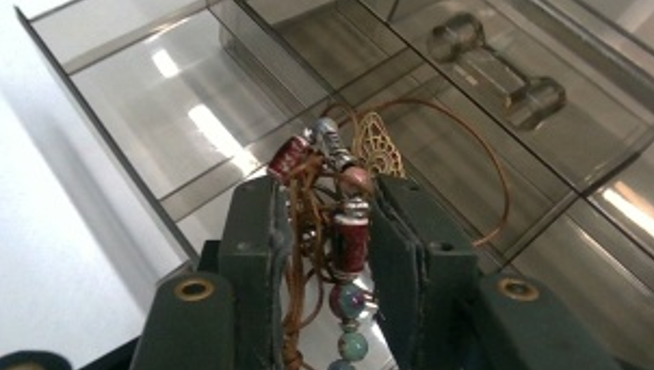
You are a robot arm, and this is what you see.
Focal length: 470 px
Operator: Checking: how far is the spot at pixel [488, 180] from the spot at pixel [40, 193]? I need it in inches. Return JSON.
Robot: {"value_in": 7.2}
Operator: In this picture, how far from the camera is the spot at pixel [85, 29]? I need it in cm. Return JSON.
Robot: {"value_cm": 15.3}
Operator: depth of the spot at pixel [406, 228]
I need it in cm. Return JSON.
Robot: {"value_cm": 8.4}
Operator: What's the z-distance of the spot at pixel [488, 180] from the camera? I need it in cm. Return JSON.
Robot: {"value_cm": 21.1}
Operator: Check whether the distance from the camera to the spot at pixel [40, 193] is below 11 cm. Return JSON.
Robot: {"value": false}
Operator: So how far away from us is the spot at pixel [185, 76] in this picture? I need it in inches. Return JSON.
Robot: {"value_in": 8.3}
